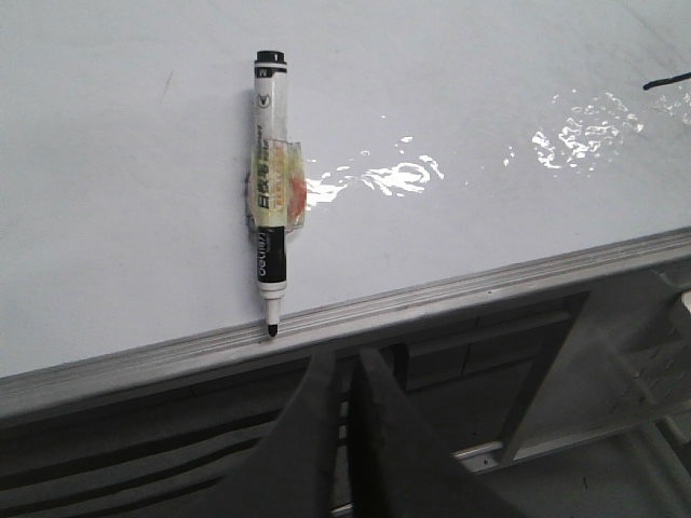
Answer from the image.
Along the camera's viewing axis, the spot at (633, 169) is 31.9 cm out.
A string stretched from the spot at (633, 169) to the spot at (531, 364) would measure 23.4 cm.
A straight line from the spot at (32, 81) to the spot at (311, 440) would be 23.9 cm long.
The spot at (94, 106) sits 25.2 cm from the camera.
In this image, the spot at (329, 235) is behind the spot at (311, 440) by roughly 20.6 cm.
